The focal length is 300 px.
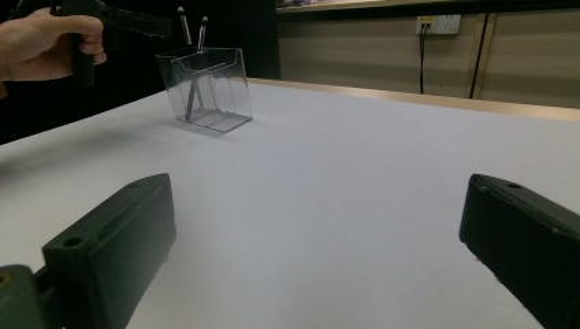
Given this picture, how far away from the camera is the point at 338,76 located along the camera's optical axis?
1.652m

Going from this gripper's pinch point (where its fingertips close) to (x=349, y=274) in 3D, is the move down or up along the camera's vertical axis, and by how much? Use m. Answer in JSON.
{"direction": "down", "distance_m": 0.065}

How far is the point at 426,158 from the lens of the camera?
29.8 cm

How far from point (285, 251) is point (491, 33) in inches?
56.39

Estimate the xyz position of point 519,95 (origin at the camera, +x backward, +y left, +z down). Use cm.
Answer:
(-126.3, -98.5, -29.3)

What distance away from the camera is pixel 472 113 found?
37.5cm

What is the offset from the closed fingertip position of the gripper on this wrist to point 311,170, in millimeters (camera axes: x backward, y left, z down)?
(-191, -13, 1)

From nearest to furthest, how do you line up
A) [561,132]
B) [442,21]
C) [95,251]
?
[95,251]
[561,132]
[442,21]

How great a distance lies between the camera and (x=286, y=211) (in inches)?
9.89

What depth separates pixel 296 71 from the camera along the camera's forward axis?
5.876 feet

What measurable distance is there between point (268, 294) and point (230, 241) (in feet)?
0.190

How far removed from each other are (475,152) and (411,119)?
101 mm

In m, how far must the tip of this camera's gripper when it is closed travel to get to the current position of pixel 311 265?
0.108

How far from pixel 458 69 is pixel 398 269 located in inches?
55.85

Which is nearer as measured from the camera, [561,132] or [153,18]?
[561,132]

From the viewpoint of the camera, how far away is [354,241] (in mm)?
213

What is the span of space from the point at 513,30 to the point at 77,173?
150.9 cm

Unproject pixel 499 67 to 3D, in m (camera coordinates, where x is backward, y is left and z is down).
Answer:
(-1.253, -0.896, -0.407)

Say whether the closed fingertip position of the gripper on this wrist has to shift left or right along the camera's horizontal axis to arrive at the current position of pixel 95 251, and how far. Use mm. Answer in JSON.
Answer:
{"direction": "left", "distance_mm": 45}

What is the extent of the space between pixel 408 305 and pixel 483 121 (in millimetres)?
278

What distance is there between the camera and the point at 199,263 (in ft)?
0.698

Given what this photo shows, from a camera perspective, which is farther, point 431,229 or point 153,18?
point 153,18

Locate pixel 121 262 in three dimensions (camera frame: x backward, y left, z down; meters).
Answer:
(-0.063, 0.036, 0.021)

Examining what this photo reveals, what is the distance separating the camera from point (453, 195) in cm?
24.4

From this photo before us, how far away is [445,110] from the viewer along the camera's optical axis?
0.393 m

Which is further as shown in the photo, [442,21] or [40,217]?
[442,21]

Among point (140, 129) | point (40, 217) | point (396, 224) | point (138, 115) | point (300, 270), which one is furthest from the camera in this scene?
point (138, 115)
